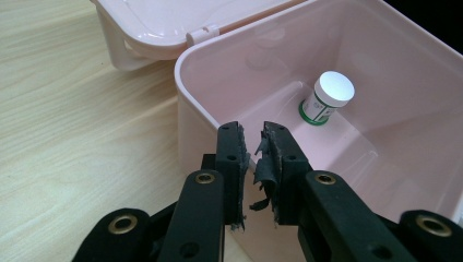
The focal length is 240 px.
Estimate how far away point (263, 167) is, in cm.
8.8
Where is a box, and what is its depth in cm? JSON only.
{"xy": [388, 142], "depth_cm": 27.3}
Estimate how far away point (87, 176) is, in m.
0.210
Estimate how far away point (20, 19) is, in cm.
28.3
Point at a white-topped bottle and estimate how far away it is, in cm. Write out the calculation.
Pixel: (333, 93)
Endpoints: (304, 118), (345, 77)
Span in the image = sqrt((345 - 304)^2 + (118 - 77)^2) = 58 px
Real span: about 6.3 cm
Depth = focal length * real span / span in the image = 240 * 6.3 / 58 = 26.1 cm
